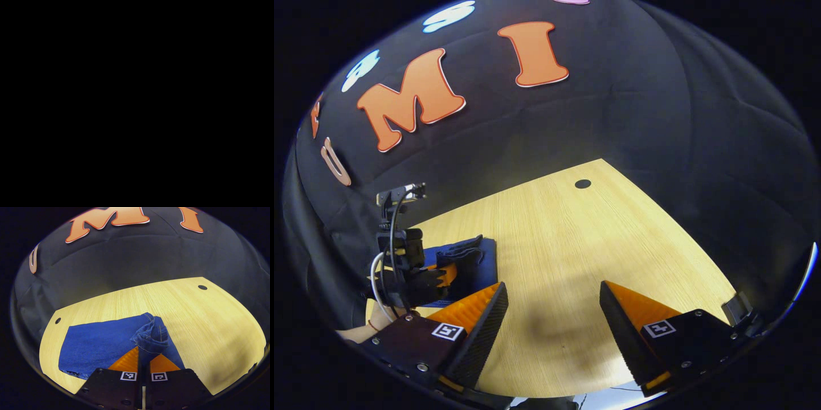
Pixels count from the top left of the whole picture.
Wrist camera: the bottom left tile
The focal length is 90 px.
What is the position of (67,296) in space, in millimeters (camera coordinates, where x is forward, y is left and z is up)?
(438, 419, 86)

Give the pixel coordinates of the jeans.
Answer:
(151, 338)

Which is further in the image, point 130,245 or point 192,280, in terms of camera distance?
point 192,280

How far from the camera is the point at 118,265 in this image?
0.363m

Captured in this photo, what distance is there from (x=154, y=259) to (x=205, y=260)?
0.328m

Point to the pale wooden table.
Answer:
[212, 325]

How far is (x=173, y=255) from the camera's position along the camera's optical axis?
1.100ft

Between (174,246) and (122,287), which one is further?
(122,287)

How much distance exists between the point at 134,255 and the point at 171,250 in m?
0.178

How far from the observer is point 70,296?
448mm

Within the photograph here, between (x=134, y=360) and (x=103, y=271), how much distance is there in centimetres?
42.0

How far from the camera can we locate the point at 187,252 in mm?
310

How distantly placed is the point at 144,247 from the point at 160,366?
431 mm

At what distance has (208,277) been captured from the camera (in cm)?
44.6

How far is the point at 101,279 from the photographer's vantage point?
41.0 centimetres

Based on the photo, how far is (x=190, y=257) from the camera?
0.336 metres

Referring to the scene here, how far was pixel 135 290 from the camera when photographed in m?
0.442

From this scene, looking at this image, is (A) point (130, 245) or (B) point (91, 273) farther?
(B) point (91, 273)

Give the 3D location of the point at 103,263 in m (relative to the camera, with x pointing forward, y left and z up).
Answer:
(0.344, 0.145, 0.226)
